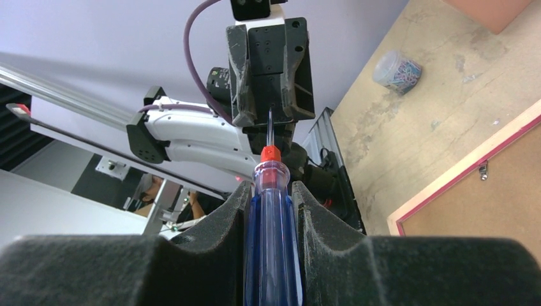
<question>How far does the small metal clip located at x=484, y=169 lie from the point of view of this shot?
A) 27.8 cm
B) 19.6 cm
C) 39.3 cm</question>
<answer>A)</answer>
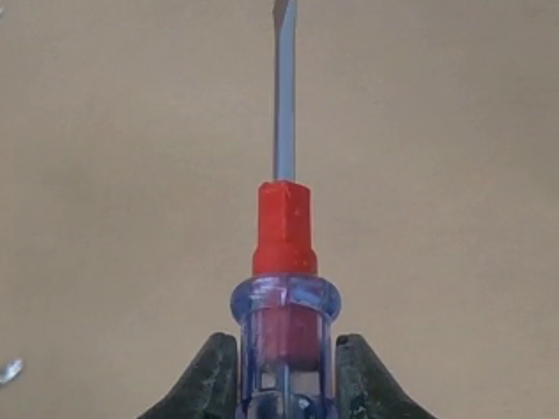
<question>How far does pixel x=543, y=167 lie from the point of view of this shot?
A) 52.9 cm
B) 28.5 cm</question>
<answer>B)</answer>
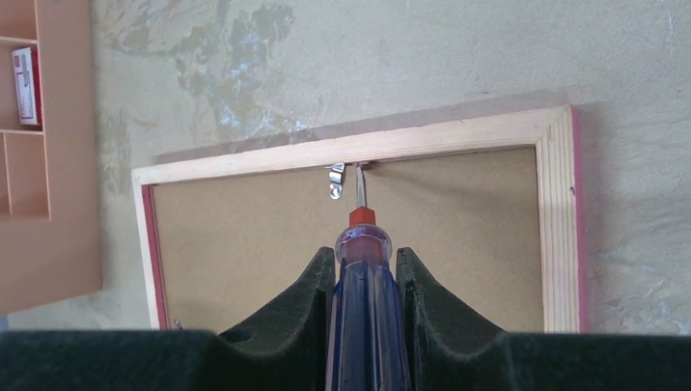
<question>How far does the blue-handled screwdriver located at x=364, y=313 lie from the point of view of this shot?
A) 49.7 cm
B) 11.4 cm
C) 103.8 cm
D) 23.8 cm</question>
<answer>B)</answer>
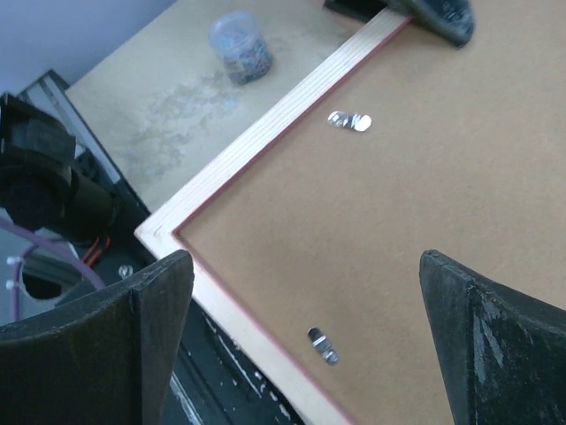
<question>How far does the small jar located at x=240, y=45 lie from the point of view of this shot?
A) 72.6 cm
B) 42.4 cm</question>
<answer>B)</answer>
